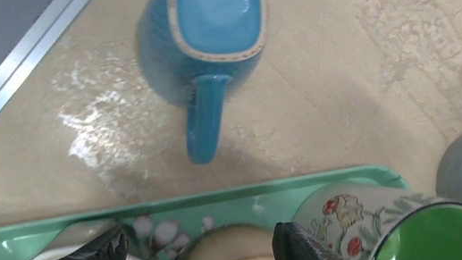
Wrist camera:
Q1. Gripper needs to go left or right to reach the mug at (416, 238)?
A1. Right.

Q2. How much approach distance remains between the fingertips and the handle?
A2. 84 millimetres.

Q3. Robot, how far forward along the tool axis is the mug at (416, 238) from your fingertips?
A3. 57 millimetres.

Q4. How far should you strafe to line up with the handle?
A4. Left: 5 millimetres.

